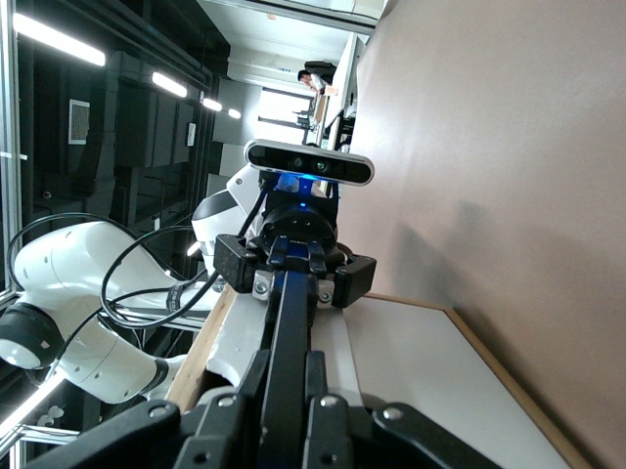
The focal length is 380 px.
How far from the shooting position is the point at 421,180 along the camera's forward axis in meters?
0.515

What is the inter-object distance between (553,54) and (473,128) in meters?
0.111

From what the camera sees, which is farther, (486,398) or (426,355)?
(426,355)

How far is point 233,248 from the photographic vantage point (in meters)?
0.259

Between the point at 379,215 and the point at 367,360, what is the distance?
525 millimetres

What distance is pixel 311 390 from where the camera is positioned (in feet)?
0.418

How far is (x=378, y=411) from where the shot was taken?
0.368 feet

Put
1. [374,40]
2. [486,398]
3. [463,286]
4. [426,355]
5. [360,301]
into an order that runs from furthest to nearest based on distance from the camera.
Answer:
[374,40] > [463,286] > [360,301] > [426,355] > [486,398]

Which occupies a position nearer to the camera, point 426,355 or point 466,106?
point 426,355

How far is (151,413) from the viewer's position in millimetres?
109

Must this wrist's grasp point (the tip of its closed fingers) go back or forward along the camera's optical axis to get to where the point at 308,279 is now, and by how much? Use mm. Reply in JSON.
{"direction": "forward", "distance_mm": 59}

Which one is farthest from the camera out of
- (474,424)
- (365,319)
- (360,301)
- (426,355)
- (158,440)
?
(360,301)

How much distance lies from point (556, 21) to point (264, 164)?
0.237 metres

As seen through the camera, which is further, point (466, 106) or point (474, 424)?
point (466, 106)

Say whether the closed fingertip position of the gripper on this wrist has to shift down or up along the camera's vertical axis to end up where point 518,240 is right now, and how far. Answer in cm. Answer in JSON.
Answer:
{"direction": "up", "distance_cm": 5.6}

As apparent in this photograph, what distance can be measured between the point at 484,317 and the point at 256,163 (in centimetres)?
21.7

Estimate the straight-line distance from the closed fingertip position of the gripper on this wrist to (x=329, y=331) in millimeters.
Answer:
75

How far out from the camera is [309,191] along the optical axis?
0.304m

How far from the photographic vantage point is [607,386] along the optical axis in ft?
0.599

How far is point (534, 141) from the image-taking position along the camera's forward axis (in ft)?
0.898

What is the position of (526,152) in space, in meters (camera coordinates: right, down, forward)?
(0.158, -0.062, 0.281)

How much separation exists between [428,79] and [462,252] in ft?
1.029

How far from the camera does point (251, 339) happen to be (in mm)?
206

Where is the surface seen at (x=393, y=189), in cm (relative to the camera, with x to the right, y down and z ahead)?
(13.4, -8.1, 65.1)

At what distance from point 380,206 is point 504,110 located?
402 millimetres

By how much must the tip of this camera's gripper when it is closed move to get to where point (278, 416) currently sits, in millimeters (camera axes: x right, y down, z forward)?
(-1, -4, -48)

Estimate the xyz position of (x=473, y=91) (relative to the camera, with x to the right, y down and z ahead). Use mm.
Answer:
(165, -151, 391)
